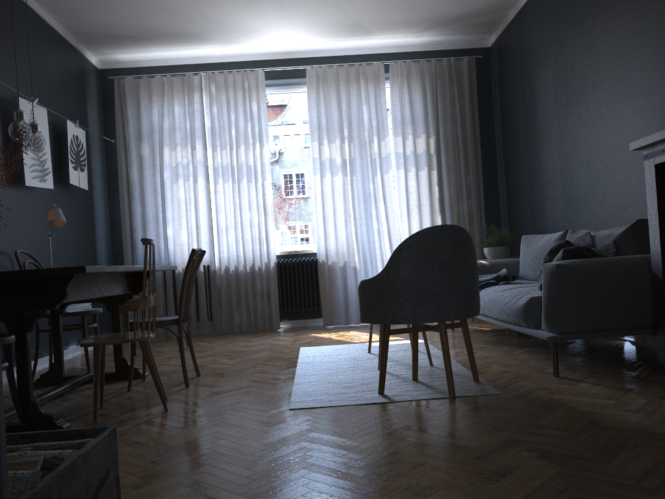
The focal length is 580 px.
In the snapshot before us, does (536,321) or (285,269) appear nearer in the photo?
(536,321)

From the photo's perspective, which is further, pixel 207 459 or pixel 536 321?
pixel 536 321

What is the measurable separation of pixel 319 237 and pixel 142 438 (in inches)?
155

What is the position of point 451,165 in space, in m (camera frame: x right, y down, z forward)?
(1.27, -1.00, 6.16)

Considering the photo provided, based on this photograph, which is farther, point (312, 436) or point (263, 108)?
point (263, 108)

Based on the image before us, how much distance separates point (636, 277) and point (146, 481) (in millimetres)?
2464

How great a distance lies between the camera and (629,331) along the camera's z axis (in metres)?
2.95

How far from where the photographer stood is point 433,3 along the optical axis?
5319 mm

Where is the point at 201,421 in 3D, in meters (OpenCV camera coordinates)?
(-0.58, 0.73, 2.57)

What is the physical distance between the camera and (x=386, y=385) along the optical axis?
3035 mm

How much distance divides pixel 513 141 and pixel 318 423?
437cm

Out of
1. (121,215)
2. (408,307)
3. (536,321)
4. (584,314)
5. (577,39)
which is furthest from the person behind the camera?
(121,215)

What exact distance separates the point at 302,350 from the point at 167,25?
10.9ft

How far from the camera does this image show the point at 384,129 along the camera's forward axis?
615cm

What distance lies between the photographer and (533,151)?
17.6 feet

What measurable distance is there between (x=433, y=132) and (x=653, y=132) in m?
2.90

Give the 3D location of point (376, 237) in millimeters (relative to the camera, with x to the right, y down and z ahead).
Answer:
(473, -226, 6123)

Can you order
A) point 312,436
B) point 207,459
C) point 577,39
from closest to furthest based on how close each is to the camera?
point 207,459 < point 312,436 < point 577,39

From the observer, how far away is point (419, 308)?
270 centimetres

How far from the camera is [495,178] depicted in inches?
251

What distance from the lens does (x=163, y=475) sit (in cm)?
191

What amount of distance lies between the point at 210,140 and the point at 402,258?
3.98 metres

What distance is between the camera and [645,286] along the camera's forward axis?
115 inches
